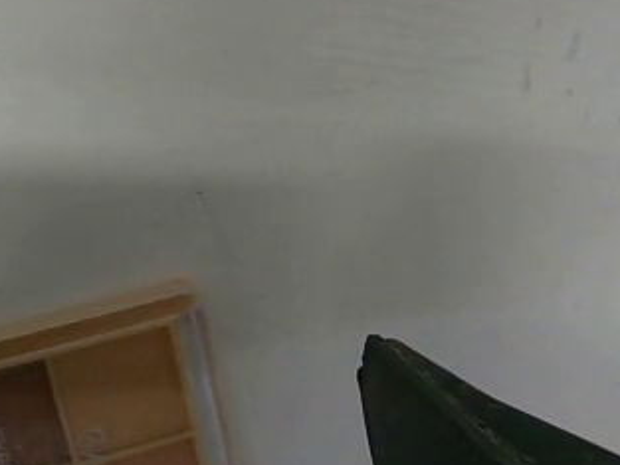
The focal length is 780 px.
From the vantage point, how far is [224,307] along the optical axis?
17.1 centimetres

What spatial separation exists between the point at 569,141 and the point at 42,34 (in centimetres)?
12.1

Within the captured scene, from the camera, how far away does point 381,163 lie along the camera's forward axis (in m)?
0.177

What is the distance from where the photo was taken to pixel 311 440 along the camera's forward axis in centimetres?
18.6

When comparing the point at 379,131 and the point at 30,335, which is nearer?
the point at 30,335

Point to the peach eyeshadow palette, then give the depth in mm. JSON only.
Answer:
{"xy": [86, 454], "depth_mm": 163}

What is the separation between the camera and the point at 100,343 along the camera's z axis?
0.158 metres

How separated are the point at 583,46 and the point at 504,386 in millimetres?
82

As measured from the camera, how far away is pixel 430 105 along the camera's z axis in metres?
0.178

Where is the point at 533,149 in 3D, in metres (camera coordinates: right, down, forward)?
(0.050, -0.019, 0.189)

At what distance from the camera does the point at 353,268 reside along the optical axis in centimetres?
18.0

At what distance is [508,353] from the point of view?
0.655ft

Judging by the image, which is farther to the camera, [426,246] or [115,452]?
[426,246]

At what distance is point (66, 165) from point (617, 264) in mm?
136

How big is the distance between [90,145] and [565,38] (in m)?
0.108

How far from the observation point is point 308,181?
0.563 ft

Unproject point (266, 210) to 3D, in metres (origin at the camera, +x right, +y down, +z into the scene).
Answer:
(-0.010, -0.005, 0.170)
